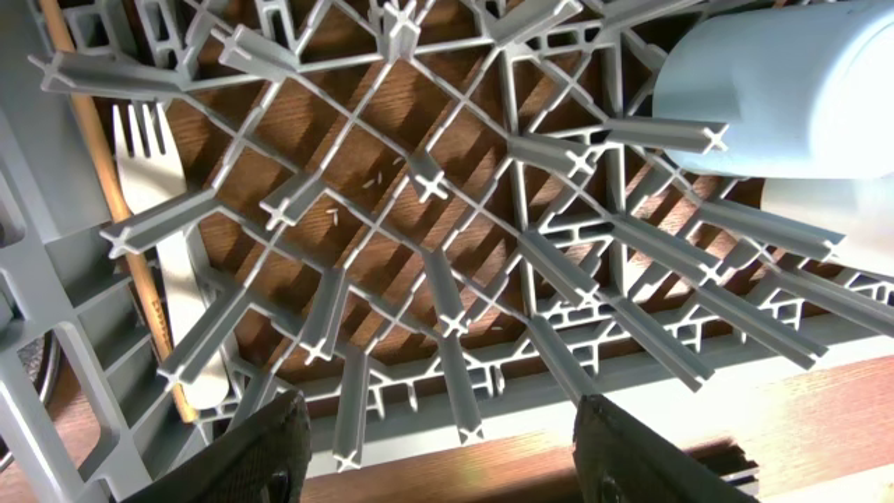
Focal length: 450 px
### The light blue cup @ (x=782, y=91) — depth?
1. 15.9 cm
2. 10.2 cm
1. 15.9 cm

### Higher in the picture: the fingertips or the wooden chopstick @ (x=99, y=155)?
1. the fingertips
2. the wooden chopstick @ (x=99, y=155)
2. the wooden chopstick @ (x=99, y=155)

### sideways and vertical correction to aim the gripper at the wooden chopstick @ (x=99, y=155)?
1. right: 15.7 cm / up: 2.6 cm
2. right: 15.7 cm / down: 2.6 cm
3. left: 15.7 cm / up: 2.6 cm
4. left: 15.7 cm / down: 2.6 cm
3. left: 15.7 cm / up: 2.6 cm

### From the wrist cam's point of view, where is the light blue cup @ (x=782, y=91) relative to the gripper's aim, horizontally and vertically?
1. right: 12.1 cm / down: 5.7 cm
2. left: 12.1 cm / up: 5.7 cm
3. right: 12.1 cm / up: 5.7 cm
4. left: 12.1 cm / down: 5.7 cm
3. right: 12.1 cm / up: 5.7 cm

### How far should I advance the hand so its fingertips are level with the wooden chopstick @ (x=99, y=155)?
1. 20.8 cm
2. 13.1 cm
2. 13.1 cm

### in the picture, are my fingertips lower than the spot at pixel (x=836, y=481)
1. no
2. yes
1. no

